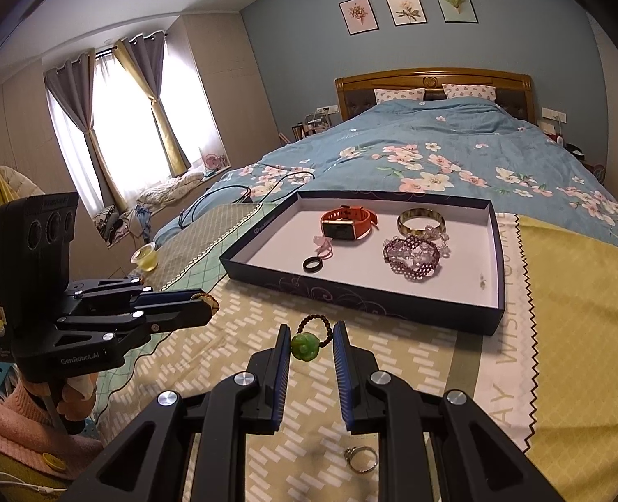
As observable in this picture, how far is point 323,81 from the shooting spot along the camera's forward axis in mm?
2207

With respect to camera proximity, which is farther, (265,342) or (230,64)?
(230,64)

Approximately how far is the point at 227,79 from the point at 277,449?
2985mm

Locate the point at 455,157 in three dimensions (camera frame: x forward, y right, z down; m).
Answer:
(0.728, 0.502, -0.332)

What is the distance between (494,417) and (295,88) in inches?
119.57

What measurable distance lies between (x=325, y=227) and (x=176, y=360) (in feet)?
0.766

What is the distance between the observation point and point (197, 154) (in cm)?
249.9

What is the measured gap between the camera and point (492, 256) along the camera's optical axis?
220mm

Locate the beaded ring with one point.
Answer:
(315, 335)

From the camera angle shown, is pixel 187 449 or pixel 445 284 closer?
pixel 187 449

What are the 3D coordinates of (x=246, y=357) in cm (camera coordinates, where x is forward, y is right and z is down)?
(20.5, -5.6, 9.3)

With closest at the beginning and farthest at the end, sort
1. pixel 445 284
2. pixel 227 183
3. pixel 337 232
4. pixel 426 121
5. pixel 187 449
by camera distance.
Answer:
pixel 187 449, pixel 445 284, pixel 337 232, pixel 227 183, pixel 426 121

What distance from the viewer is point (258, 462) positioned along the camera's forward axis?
0.404 feet

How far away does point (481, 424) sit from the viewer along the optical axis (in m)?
0.048

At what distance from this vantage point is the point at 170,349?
23.0 centimetres

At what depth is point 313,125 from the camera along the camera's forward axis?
245.5 centimetres

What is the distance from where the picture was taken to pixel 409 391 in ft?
0.225

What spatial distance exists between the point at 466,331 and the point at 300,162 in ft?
3.695
